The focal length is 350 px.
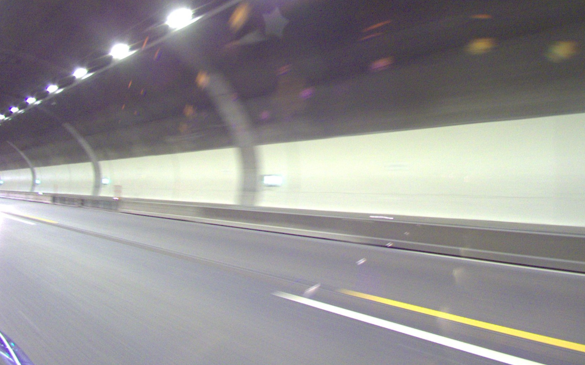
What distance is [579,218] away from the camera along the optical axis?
9431 millimetres

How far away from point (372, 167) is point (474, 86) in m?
4.42

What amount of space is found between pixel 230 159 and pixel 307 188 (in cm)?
548

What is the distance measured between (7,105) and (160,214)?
25680mm

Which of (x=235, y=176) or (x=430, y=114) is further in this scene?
(x=235, y=176)

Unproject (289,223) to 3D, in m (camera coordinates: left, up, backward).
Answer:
(0.07, -1.01, -9.00)

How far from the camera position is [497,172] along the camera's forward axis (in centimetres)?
1082

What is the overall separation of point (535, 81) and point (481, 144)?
7.23ft

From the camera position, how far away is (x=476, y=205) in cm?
1108

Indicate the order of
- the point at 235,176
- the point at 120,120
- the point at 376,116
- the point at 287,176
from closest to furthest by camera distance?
the point at 376,116
the point at 287,176
the point at 235,176
the point at 120,120

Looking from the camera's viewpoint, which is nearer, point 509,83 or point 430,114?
point 509,83

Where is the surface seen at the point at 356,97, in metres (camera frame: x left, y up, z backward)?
(-2.38, 3.07, -13.03)

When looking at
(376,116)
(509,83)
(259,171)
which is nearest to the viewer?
(509,83)

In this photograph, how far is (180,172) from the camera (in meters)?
22.3

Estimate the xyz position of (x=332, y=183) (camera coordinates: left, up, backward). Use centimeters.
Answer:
(-167, -6, -1468)

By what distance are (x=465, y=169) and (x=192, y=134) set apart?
14530 mm

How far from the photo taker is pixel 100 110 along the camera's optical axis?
2384 cm

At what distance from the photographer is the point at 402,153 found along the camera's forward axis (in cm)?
1268

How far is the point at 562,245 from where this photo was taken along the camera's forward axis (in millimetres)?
5424

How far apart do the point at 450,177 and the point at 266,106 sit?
8.12 meters

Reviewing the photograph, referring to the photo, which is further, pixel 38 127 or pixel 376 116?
pixel 38 127

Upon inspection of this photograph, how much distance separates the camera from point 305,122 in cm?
1491

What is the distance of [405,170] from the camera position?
12.7 m
